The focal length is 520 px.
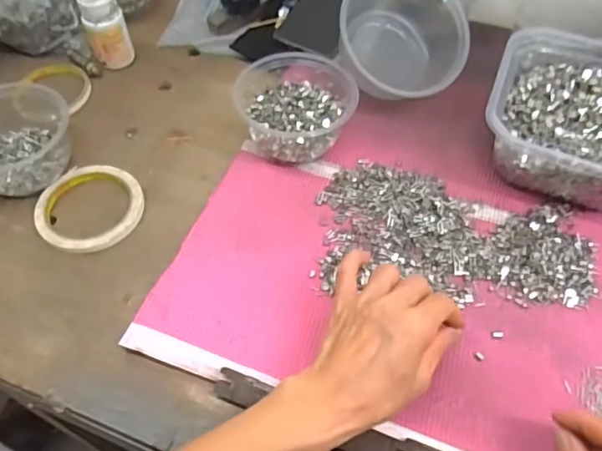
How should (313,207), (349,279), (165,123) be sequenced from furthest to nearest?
(165,123) → (313,207) → (349,279)

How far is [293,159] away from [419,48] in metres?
0.21

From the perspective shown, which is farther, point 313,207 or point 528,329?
point 313,207

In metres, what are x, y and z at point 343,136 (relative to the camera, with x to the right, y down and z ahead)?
(0.043, -0.091, 0.533)

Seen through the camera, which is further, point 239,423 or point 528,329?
point 528,329

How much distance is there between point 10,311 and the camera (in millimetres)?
442

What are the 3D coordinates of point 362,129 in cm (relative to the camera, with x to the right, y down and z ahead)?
(6.4, -10.1, 54.3)

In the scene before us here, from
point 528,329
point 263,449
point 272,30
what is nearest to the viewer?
point 263,449

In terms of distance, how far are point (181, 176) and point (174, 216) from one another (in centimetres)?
5.0

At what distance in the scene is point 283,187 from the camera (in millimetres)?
503

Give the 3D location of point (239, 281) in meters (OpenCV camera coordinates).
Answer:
(-0.052, 0.047, 0.444)

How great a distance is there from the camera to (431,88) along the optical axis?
1.786ft

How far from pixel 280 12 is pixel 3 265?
16.93 inches

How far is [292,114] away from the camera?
1.693 ft

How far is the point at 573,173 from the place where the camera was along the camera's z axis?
1.471ft

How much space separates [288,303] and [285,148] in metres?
0.16

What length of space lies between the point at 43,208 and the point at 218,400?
254mm

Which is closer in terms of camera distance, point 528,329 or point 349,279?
point 349,279

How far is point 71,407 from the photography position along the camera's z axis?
1.296ft

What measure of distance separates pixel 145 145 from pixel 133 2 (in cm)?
22.2

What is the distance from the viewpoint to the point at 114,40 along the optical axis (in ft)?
1.92

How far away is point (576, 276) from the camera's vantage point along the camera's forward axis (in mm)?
442

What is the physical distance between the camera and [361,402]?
0.32 metres
